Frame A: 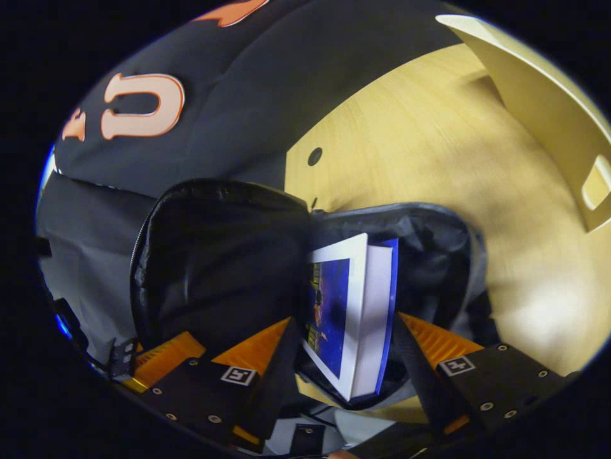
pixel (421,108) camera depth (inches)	9.8
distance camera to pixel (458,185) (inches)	7.6
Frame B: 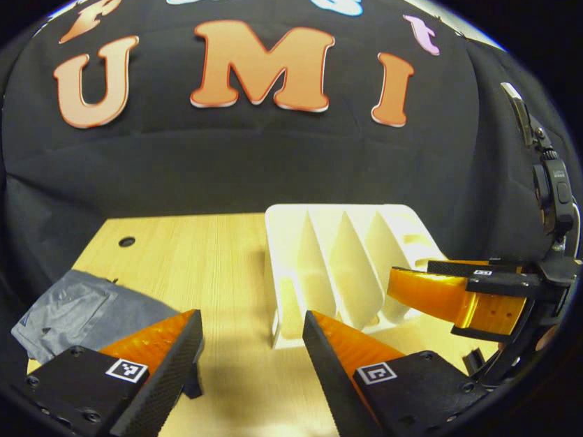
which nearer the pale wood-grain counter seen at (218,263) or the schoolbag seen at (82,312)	schoolbag
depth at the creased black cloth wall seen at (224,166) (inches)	21.4
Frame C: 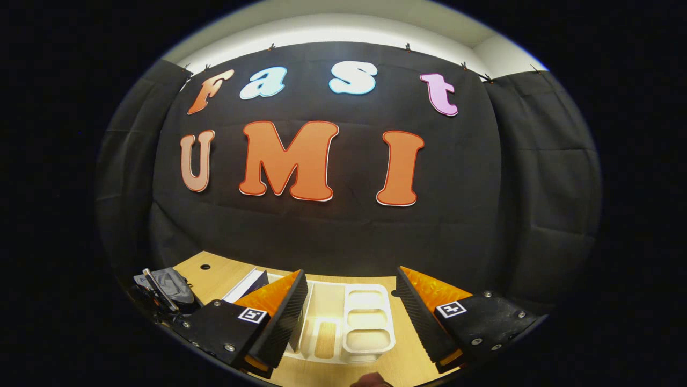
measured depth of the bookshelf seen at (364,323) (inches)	10.3
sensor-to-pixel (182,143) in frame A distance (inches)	19.0
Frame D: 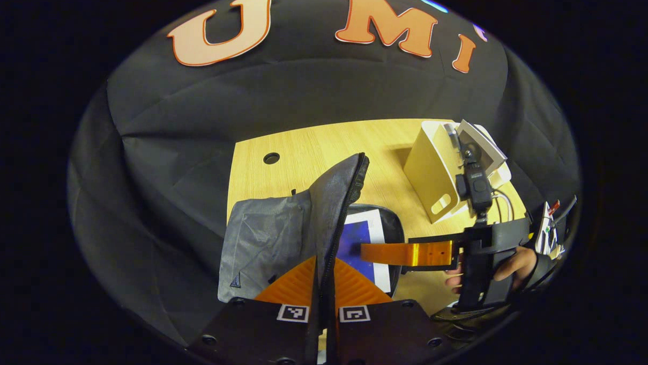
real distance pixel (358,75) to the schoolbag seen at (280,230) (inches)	22.3
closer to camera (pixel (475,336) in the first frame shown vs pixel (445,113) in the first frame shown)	pixel (475,336) in the first frame shown
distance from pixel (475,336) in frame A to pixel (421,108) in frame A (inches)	15.2
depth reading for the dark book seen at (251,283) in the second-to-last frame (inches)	11.2
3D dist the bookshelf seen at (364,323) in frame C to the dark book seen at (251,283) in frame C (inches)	10.0
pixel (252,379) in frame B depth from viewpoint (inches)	9.0
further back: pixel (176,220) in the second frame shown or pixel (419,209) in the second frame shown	pixel (419,209) in the second frame shown
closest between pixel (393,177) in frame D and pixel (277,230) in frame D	pixel (277,230) in frame D
